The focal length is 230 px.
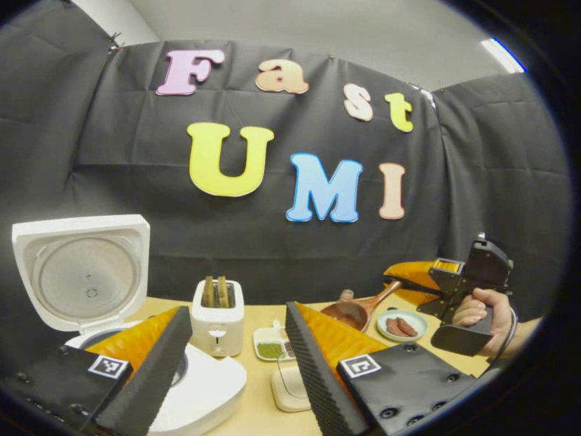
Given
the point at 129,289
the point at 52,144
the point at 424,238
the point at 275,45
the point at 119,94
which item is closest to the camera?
the point at 129,289

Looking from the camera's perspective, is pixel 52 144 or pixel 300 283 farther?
pixel 300 283

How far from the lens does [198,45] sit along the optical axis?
69.1 centimetres

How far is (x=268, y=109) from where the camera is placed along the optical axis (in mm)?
841

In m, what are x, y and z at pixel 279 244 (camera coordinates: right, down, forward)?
(-0.044, 0.125, 0.908)

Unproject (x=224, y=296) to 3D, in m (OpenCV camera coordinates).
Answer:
(-0.167, 0.244, 0.547)

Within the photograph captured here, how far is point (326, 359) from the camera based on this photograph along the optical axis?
83mm

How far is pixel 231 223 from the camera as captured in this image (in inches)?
32.92

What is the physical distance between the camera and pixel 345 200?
3.215 feet

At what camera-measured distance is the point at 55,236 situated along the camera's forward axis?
180 millimetres

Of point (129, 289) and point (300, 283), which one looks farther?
point (300, 283)

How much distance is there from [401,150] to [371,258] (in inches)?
25.63

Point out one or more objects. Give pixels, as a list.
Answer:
- rice cooker (200, 394)
- wooden spoon (358, 310)

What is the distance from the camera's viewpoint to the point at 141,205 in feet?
2.306

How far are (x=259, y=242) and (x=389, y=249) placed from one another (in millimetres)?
678

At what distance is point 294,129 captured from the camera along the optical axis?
2.897ft

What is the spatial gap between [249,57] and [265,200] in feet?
2.543

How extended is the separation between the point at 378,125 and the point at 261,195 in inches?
29.23
